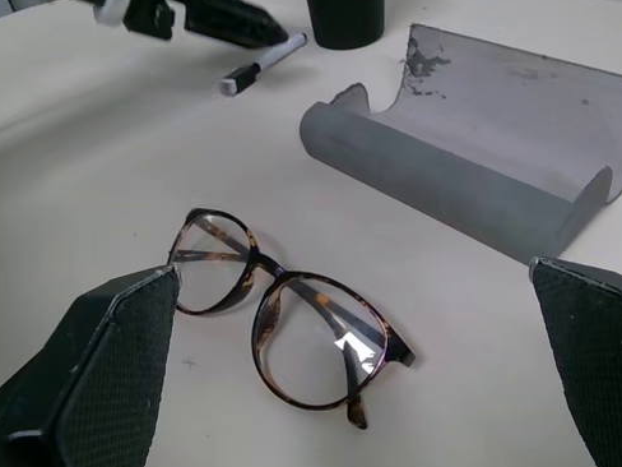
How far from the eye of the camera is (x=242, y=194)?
28.8cm

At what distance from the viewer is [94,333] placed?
67 mm

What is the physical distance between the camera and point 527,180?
0.263 m

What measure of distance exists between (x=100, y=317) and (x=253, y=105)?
12.42 inches

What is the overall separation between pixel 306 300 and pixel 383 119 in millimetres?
163

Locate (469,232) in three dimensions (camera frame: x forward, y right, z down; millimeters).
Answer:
(241, 76, 0)

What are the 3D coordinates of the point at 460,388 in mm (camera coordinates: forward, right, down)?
(179, 54, 56)

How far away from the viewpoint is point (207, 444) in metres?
0.173

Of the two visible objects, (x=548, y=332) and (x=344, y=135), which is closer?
(x=548, y=332)

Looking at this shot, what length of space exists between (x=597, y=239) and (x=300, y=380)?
0.487 ft

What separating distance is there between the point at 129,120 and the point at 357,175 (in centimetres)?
18.9

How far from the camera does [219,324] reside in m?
0.215

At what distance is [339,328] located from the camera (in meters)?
0.202

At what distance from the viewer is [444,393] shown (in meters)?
0.178

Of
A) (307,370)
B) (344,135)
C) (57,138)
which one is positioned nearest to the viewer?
(307,370)

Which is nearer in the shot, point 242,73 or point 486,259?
point 486,259

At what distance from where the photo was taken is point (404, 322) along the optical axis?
0.206 meters

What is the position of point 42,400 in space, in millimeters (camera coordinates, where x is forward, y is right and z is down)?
(58, -31, 19)

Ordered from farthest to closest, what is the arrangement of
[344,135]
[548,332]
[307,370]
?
[344,135] > [307,370] > [548,332]

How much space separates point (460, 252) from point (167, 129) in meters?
0.224

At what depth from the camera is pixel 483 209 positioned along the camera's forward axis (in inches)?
9.25

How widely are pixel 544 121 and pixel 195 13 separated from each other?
233mm

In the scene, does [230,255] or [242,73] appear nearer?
[230,255]
